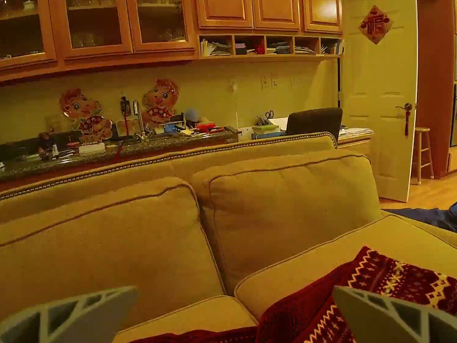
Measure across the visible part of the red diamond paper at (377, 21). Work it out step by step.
True size ~ 25.5 cm
Edges: (366, 36), (385, 13)
Size in the image = sqrt((385 - 366)**2 + (36 - 13)**2) = 30 px
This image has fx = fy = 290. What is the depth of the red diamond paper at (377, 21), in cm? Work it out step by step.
Distance = focal length * true size / size in the image = 290 * 25.5 / 30 = 246.5 cm
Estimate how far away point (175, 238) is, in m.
0.684
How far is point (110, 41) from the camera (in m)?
1.650
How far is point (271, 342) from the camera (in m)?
0.385
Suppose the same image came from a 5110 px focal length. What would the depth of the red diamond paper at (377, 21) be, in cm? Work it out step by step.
Distance = focal length * true size / size in the image = 5110 * 25.5 / 30 = 4343.5 cm
